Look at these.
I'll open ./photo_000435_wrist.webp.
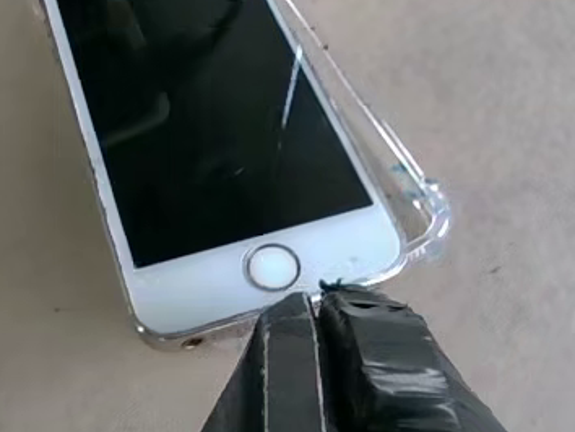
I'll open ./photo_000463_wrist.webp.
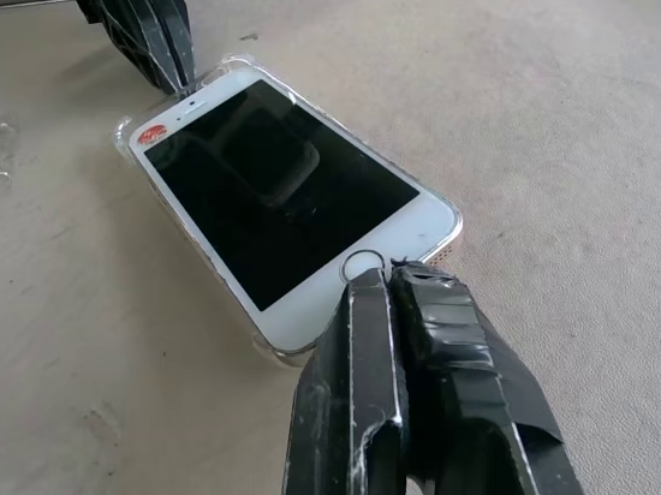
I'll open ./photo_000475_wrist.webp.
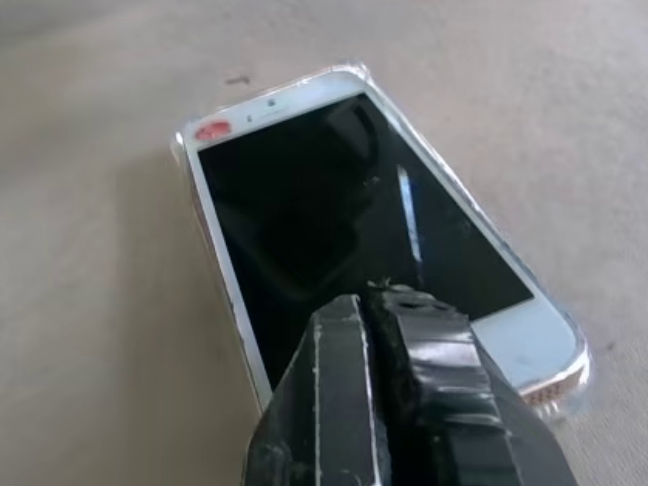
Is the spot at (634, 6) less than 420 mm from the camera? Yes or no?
Yes
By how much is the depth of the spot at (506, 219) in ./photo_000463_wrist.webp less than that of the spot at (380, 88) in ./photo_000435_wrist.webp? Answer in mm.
38 mm
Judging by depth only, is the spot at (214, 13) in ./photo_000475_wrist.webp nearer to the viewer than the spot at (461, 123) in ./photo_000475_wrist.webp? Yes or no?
No
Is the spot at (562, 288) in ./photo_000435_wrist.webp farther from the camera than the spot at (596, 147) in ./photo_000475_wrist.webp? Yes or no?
No
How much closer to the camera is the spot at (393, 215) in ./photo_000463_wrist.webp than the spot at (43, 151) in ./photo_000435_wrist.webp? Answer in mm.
37 mm
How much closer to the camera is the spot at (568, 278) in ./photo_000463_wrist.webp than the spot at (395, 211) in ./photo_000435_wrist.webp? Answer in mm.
34 mm
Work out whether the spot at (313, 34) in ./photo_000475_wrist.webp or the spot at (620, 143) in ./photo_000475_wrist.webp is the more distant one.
The spot at (313, 34) in ./photo_000475_wrist.webp
